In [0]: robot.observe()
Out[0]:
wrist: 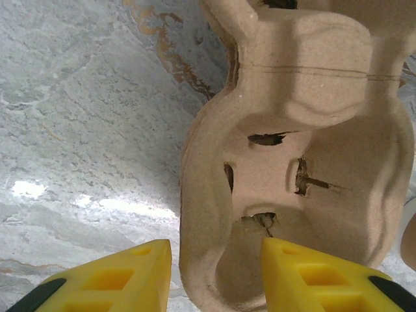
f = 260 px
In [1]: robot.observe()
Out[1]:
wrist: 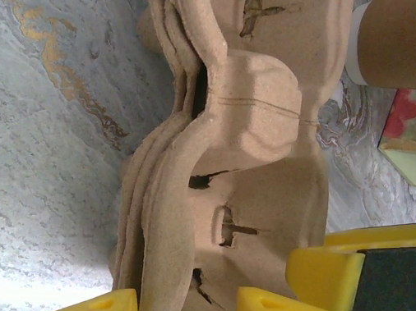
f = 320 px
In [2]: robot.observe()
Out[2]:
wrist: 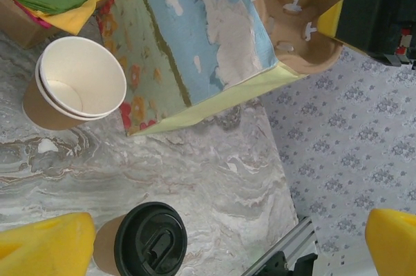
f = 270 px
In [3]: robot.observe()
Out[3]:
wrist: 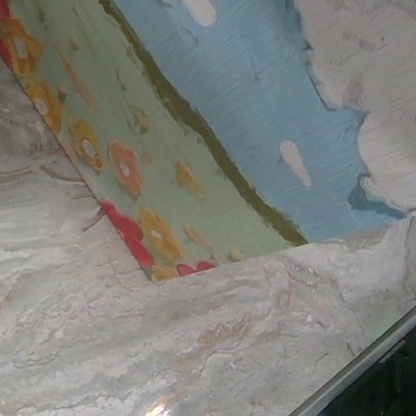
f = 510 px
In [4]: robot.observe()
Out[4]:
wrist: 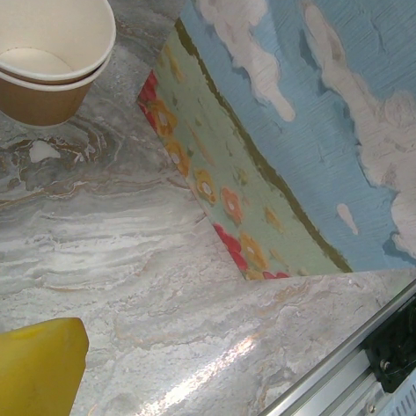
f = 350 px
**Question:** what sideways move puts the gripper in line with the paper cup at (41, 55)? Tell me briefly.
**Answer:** 175 mm left, approximately.

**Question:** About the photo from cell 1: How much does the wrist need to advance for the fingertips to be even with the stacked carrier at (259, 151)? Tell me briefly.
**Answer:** The stacked carrier at (259, 151): 36 mm.

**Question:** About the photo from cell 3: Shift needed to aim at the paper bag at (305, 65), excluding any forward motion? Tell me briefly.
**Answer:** 48 mm right and 39 mm up.

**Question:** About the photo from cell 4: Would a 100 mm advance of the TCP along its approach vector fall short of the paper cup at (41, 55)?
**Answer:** yep

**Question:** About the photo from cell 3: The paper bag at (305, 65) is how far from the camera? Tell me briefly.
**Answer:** 185 mm from the camera.

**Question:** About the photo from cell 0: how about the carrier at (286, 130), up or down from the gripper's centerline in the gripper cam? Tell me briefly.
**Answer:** Up.

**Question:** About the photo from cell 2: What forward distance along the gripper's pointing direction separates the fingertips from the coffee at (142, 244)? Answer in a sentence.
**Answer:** It's 123 mm.

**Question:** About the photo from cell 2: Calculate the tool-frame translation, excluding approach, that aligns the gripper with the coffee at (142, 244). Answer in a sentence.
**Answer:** It needs 86 mm left and 156 mm down.

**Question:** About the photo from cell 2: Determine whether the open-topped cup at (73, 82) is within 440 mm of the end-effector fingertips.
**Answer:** yep

